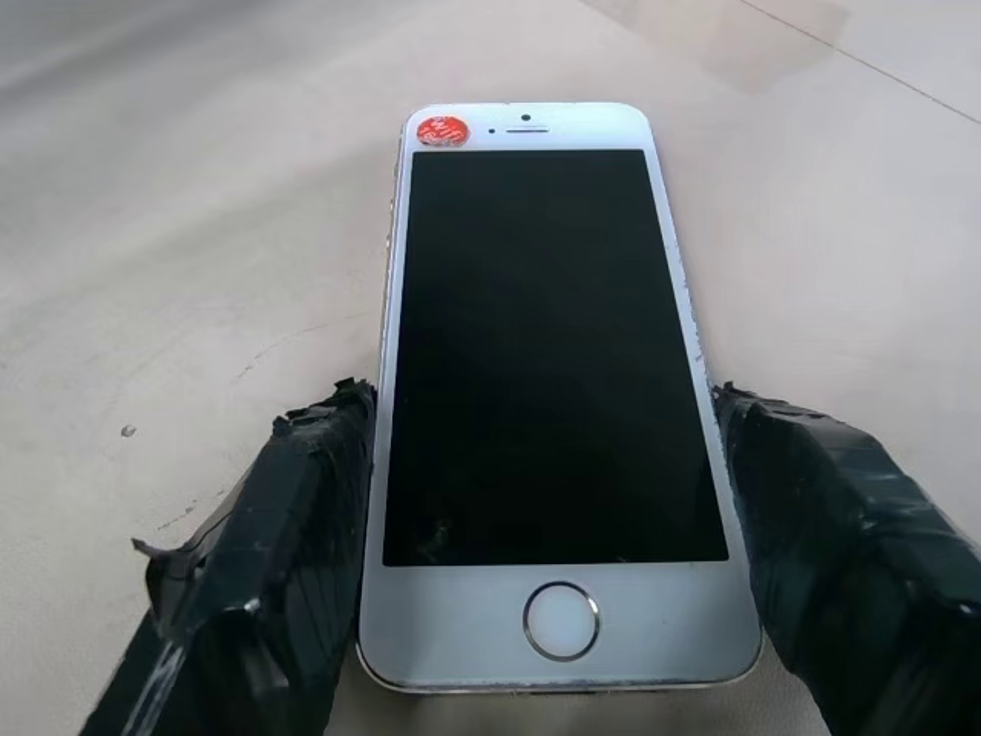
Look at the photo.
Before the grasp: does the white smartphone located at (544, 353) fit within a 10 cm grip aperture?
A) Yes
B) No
A)
